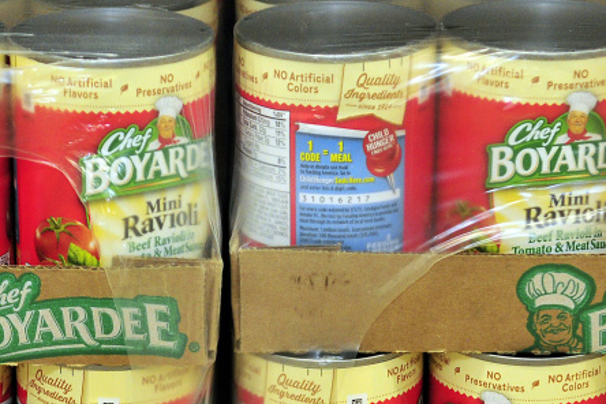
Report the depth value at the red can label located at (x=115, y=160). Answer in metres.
0.753 metres

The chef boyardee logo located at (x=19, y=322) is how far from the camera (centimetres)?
77.4 centimetres

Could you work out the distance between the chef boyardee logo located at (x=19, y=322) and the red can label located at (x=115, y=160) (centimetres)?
7.2 centimetres

